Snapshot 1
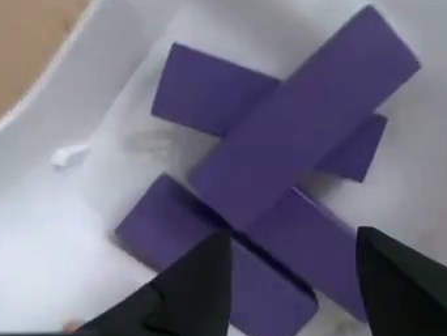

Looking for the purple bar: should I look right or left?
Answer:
Right.
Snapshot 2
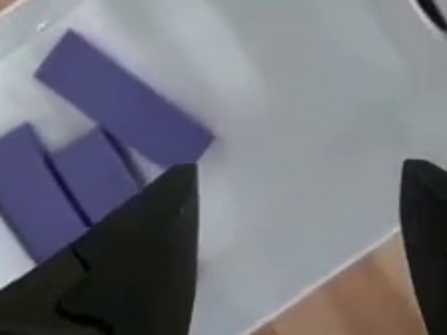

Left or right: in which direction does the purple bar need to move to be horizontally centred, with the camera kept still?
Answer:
Right.
